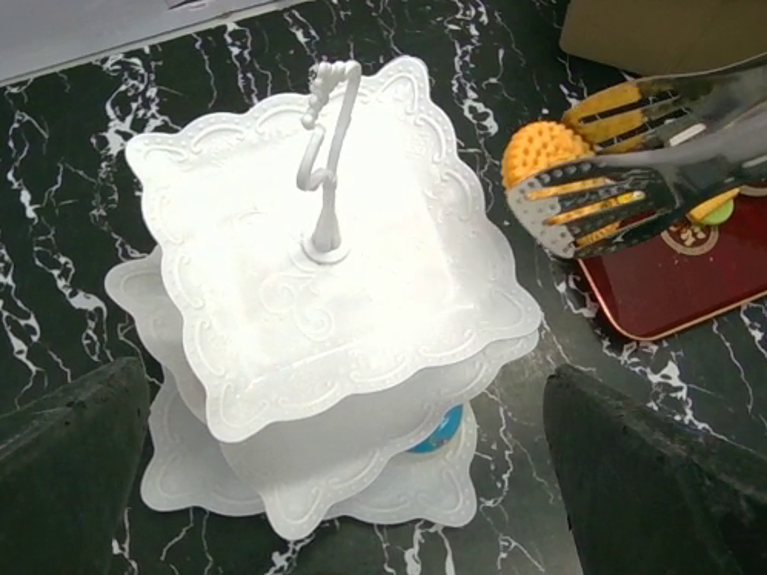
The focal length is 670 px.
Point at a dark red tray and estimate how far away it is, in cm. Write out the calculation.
Position in the image: (661, 288)
Edge pixels: (705, 229), (737, 306)
Size in pixels = sqrt((737 - 705)^2 + (306 - 229)^2) = 83 px
True size: about 7.3 cm
Distance from the camera = focal length * true size / size in pixels = 670 * 7.3 / 83 = 58.9 cm
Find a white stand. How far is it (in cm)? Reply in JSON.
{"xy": [323, 357], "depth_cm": 27.6}
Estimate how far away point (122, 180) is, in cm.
58.7
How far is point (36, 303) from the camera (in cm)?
54.7
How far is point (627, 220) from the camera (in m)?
0.235
